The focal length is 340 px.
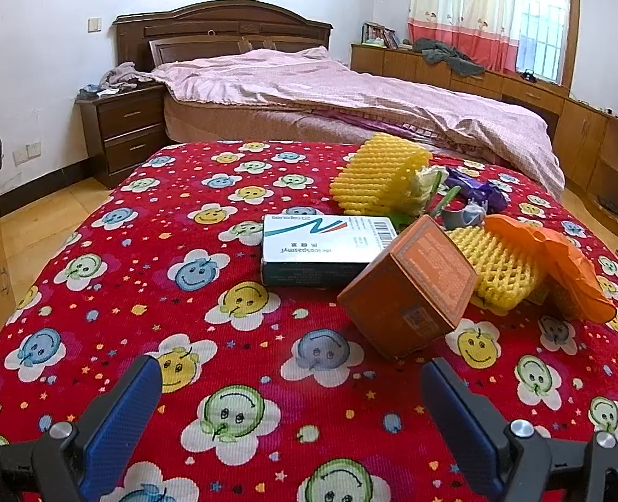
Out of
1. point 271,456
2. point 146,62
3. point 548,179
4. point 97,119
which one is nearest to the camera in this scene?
point 271,456

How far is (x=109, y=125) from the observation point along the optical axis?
143.3 centimetres

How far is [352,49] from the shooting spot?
10.862 feet

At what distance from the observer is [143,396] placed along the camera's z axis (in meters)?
0.090

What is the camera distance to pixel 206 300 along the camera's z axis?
0.622 ft

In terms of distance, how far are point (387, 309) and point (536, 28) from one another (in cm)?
398.8

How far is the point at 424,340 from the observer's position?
0.141 metres

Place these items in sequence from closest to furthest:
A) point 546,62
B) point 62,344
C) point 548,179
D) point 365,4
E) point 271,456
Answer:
1. point 271,456
2. point 62,344
3. point 548,179
4. point 546,62
5. point 365,4

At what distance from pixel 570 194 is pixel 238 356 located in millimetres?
3130

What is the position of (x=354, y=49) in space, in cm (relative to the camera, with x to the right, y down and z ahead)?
(54.1, -228.3, 330.8)

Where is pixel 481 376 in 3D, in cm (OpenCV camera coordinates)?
(9.0, 6.3, 14.9)

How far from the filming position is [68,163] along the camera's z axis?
159.9cm

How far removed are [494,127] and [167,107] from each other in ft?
5.176

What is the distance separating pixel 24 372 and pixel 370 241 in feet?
0.728

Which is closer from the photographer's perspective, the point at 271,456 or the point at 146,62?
the point at 271,456

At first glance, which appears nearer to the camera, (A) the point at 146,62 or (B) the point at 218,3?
(A) the point at 146,62

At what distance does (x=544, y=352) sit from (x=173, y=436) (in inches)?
8.14

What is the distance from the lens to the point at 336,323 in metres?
0.180

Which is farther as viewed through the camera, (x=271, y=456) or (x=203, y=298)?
(x=203, y=298)

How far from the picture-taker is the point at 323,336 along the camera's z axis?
17.1cm

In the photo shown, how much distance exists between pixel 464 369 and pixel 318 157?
31.7cm

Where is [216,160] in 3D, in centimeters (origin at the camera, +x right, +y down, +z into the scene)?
(-10.9, -10.9, 38.2)

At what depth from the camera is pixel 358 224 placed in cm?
22.7
